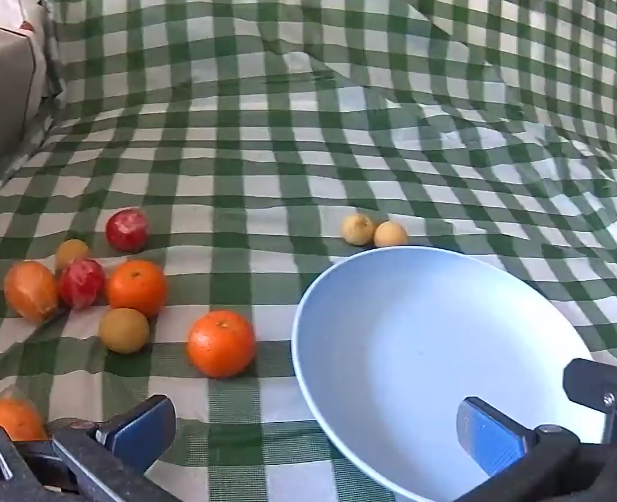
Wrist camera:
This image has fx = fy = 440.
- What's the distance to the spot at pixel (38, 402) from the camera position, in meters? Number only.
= 0.192
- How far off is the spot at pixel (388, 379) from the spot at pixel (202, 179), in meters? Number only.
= 0.257
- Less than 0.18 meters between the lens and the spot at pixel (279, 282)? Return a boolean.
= false
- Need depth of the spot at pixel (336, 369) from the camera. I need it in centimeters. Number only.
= 23.7
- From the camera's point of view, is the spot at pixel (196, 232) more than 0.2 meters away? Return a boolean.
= true
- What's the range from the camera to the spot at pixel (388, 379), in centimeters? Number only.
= 24.4
